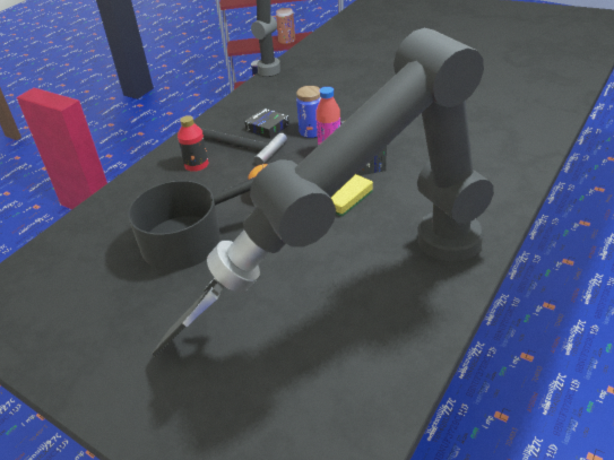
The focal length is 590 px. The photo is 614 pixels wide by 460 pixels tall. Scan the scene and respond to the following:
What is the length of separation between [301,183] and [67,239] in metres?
0.673

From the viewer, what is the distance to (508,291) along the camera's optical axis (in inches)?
85.36

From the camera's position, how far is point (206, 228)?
1.119 meters

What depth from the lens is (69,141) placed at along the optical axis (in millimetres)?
2353

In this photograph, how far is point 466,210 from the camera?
103.9cm

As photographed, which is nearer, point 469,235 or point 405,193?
point 469,235

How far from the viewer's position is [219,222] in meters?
1.241

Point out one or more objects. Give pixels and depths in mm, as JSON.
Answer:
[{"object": "jar", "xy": [308, 110], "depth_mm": 1409}, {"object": "box", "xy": [267, 123], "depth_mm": 1479}, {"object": "pot", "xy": [175, 215], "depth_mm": 1252}, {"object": "bottle", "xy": [192, 145], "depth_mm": 1348}]

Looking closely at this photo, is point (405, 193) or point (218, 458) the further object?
point (405, 193)

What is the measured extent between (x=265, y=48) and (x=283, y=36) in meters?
1.164

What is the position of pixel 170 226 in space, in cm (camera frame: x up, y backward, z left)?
(0.7, -123.5, 28.9)

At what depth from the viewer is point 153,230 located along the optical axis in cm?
123.0

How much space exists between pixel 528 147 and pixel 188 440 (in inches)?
37.97

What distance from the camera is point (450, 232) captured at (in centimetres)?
109.0

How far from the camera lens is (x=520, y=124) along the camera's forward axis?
1438 mm

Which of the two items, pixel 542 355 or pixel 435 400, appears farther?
pixel 542 355

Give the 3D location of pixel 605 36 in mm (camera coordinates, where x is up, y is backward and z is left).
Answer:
(550, -1755, -842)

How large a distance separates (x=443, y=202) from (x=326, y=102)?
1.313ft
